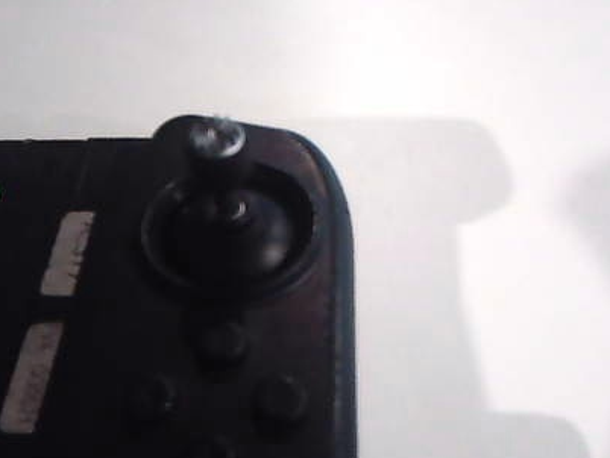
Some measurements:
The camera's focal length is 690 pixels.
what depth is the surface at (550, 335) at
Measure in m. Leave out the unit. 0.146
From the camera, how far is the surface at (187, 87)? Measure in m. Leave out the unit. 0.196
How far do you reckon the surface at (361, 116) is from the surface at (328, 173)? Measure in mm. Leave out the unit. 69
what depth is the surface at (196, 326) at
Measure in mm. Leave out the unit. 100
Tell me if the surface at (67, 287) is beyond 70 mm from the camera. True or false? true
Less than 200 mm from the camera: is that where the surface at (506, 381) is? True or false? true
